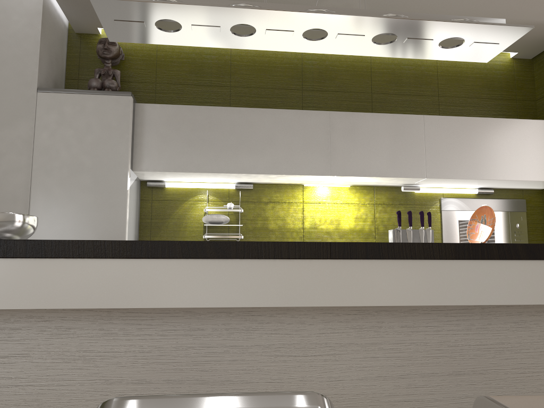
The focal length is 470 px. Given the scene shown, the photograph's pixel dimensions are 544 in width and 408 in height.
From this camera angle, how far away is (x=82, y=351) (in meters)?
1.52

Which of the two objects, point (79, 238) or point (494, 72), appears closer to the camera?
point (79, 238)

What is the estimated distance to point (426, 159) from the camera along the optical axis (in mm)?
3116

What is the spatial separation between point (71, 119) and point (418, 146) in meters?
2.17

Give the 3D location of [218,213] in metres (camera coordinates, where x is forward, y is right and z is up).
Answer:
(3.24, -0.37, -0.07)

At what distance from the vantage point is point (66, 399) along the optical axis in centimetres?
150

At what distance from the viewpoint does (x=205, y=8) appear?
1.71 metres

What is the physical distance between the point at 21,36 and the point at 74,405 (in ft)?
7.30

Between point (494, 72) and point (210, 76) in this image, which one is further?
point (494, 72)

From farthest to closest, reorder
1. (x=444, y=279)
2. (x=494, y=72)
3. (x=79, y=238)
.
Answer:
(x=494, y=72) → (x=79, y=238) → (x=444, y=279)

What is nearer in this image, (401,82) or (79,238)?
(79,238)

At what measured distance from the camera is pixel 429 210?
3424 mm

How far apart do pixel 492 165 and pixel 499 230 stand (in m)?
0.57

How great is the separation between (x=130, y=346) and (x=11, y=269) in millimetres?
445

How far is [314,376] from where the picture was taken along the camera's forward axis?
1.60 meters

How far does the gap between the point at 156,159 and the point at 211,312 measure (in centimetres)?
155

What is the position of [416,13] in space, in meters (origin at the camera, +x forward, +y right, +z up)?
(1.91, 0.58, 0.77)

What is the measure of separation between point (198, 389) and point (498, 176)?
8.26 feet

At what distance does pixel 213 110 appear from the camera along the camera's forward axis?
2.99 metres

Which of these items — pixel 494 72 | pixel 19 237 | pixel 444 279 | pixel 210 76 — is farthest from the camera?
pixel 494 72

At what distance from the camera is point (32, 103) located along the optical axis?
8.93 ft

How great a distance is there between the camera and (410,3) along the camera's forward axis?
2.91 metres

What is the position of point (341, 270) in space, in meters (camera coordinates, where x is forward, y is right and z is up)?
(1.45, 0.21, -0.20)
